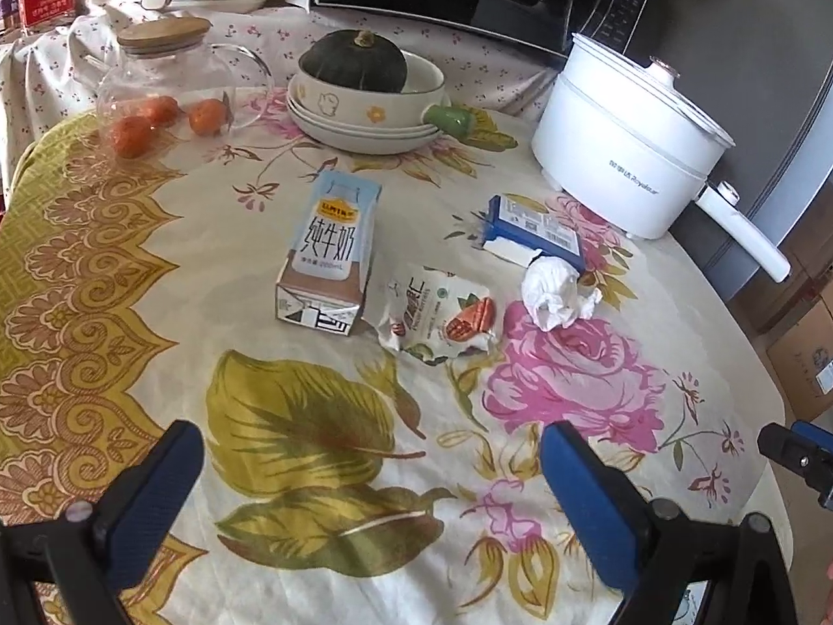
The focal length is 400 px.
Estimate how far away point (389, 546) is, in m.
0.172
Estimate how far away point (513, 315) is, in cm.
27.9
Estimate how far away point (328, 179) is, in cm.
27.6
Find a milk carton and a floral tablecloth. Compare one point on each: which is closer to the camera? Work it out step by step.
Milk carton: pixel (331, 254), depth ~ 23.6 cm
Floral tablecloth: pixel (82, 319), depth ~ 21.0 cm
Comparison: 21.0 < 23.6
Closer to the camera: floral tablecloth
